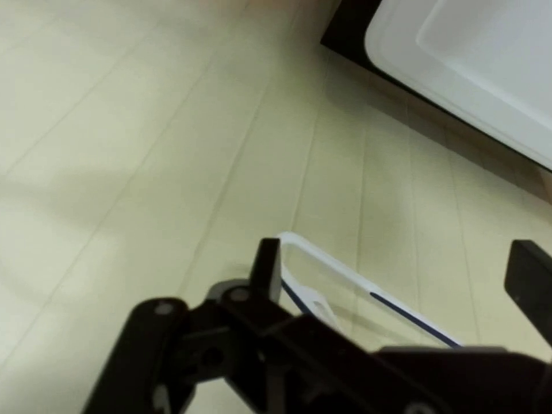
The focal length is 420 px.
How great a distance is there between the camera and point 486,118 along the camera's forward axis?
0.560m

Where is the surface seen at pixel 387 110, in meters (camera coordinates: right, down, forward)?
(0.204, -0.177, 0.754)

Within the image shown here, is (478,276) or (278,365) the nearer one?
(278,365)

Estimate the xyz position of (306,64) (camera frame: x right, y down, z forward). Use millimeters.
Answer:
(55, -250, 741)

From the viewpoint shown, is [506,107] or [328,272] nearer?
[328,272]

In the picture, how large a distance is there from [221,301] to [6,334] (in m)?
0.257

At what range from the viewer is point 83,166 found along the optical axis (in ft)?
1.367

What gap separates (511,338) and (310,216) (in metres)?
0.299

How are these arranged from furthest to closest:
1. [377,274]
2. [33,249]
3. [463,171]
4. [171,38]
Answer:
[463,171] → [171,38] → [377,274] → [33,249]

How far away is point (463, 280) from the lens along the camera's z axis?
54.2 centimetres

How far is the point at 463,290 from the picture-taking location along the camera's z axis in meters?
0.528

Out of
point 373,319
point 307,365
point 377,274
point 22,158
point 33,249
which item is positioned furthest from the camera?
point 377,274

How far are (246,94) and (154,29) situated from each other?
16.1cm

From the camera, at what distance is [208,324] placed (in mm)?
114

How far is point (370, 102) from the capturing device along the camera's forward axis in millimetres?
746

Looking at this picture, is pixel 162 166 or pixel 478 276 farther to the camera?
pixel 478 276

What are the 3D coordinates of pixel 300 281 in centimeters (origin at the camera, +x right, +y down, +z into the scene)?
(2.5, 7.6, 43.1)

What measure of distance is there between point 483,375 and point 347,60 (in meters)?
0.809

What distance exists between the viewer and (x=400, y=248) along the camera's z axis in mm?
529

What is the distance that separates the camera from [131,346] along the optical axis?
0.097 metres

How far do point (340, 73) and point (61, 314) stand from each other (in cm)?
61.7

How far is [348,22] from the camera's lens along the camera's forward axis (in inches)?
26.82

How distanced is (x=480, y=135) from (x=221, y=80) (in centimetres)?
56.6
